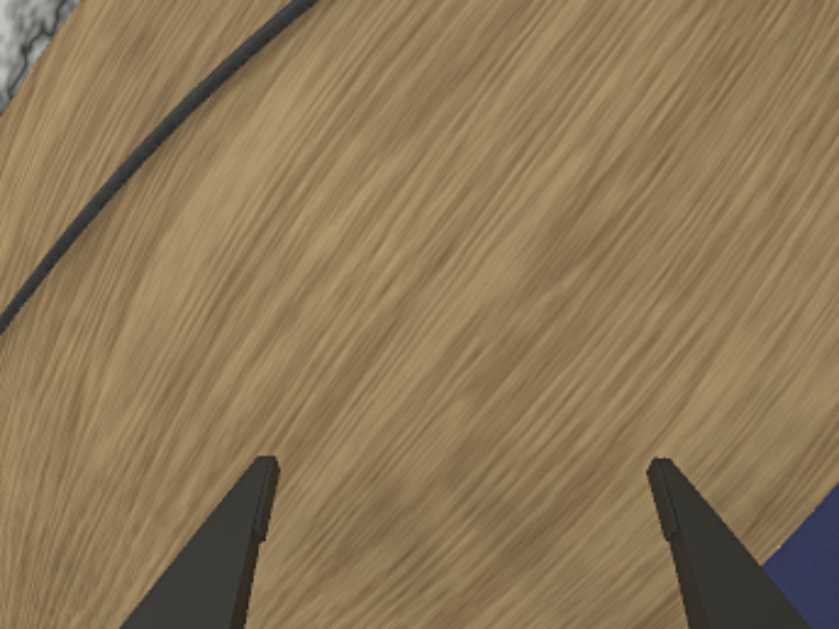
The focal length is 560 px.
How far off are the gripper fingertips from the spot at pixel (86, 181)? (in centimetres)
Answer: 17.6 cm from the fingertips.
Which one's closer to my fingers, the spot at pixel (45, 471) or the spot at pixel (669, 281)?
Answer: I'd say the spot at pixel (669, 281).
